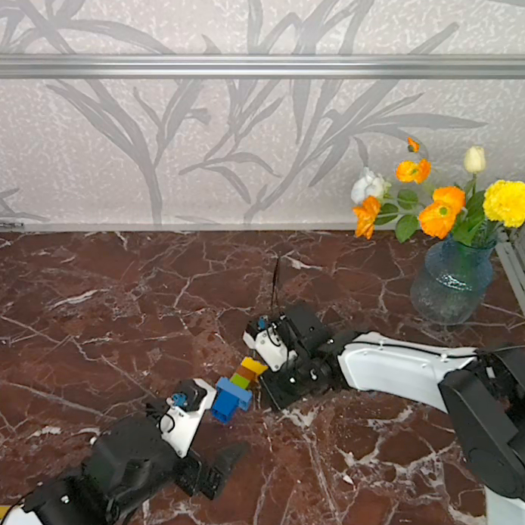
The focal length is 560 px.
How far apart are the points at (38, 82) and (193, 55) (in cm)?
28.7
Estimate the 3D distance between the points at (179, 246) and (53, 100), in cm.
38.4
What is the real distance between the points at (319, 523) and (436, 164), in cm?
73.7
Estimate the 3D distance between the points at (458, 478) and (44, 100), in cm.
97.0
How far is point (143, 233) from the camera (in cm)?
123.4
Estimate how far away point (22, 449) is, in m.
0.915
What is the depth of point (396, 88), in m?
1.025
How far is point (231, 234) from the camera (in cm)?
122.9
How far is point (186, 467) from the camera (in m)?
0.696
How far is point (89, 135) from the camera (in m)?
1.093
